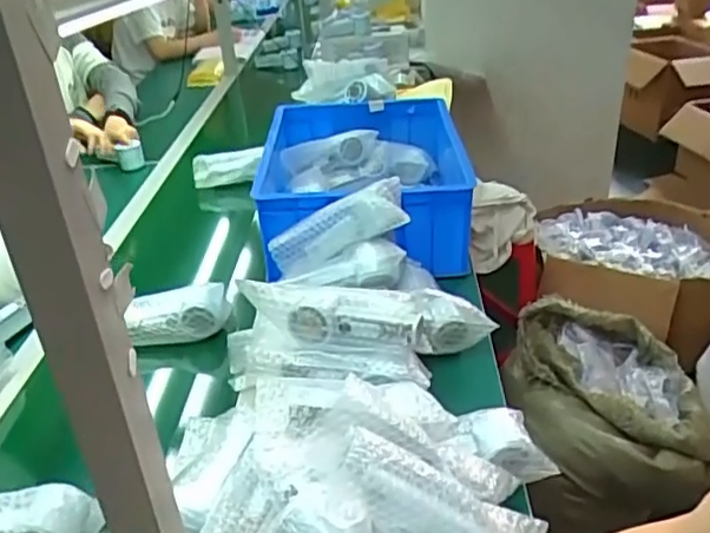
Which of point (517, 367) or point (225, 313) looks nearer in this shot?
point (225, 313)

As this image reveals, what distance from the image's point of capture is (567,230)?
1.874 metres

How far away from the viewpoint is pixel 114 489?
47.1 centimetres

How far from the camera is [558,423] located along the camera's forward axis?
130.9 centimetres

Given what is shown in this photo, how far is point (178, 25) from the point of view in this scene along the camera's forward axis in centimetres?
238.8

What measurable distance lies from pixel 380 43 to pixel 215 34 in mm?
871

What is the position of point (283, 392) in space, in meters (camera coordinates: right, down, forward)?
(-0.076, 0.135, 0.734)

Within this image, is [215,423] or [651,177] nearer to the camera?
[215,423]

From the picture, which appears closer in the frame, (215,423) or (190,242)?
(215,423)

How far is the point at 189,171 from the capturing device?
4.594ft

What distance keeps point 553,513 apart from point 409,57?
1165 millimetres

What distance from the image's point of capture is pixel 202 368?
1032 millimetres

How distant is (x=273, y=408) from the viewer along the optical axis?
719 mm

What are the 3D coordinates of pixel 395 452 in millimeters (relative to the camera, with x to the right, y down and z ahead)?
(37, 167, 615)

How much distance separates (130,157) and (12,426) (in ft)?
2.414

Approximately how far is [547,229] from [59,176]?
164.6 centimetres

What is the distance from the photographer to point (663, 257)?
5.692 ft

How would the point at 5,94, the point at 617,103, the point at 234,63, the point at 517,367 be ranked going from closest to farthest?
the point at 5,94
the point at 517,367
the point at 617,103
the point at 234,63

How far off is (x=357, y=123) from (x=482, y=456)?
766 millimetres

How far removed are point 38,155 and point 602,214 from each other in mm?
1806

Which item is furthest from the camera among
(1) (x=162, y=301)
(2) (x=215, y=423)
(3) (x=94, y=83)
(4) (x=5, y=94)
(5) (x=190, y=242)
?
(3) (x=94, y=83)

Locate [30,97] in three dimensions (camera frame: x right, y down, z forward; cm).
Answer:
(-15.7, -8.2, 33.1)

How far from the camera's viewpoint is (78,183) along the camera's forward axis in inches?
14.69
